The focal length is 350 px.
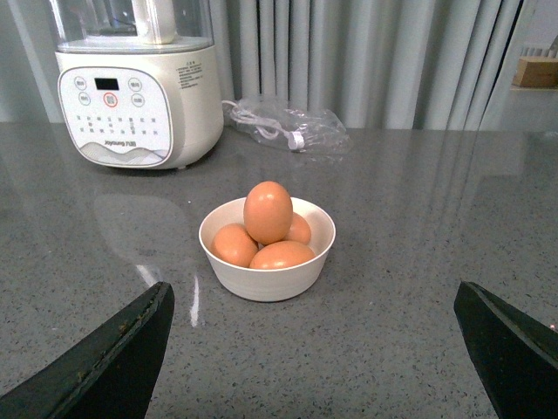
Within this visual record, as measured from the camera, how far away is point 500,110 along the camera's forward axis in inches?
27.08

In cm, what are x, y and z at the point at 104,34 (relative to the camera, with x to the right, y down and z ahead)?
(-24.0, -24.5, 47.0)

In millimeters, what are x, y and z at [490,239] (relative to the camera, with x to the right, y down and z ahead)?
(228, 28, 373)

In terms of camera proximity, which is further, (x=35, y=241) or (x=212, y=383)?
(x=35, y=241)

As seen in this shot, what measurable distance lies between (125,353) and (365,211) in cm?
37.3

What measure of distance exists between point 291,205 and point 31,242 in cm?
28.1

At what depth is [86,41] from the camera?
44.9 centimetres

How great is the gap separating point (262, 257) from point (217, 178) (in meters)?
0.244

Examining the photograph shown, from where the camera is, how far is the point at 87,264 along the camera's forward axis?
1.086 feet

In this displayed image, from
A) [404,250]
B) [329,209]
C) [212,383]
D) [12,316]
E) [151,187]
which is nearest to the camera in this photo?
[212,383]

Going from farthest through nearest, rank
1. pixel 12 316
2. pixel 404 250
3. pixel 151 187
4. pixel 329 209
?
1. pixel 151 187
2. pixel 329 209
3. pixel 404 250
4. pixel 12 316

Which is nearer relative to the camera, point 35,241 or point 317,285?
point 317,285

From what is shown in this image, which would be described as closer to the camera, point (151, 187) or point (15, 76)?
point (151, 187)

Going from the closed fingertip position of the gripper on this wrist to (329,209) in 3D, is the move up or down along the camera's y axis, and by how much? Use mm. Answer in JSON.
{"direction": "up", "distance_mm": 28}

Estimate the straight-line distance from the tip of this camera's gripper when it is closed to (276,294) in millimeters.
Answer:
186

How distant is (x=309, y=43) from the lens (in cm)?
64.5

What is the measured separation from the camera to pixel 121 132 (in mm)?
455

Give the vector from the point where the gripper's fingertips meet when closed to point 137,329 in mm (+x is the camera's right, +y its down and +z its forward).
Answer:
(-41, 4, -21)

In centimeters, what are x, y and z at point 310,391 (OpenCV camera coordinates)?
(2.0, 11.6, 22.6)

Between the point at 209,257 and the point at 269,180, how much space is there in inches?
9.13

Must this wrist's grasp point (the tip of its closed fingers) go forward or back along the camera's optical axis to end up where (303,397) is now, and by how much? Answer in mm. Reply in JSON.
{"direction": "forward", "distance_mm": 122}

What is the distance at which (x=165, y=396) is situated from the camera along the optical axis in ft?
0.726

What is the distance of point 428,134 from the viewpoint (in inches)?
26.21

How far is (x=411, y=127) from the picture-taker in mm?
716

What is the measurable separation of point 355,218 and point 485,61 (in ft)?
1.570

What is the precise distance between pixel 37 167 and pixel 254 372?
48.8 centimetres

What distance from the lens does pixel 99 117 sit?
450 millimetres
